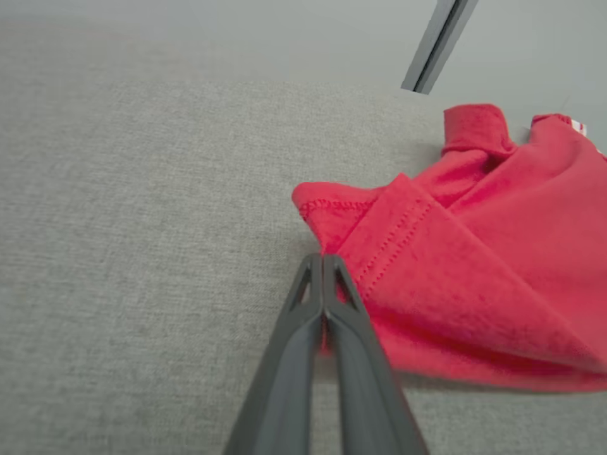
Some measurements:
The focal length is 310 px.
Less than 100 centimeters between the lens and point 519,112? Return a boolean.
True
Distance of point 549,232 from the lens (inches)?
Its depth is about 6.3 inches.
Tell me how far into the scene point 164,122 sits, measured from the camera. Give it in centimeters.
Around 20.3 centimeters.
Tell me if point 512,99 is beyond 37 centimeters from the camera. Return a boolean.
True
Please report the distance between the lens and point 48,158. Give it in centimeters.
It's about 16.7 centimeters away.
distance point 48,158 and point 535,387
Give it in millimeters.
Straight line: 263 millimeters.
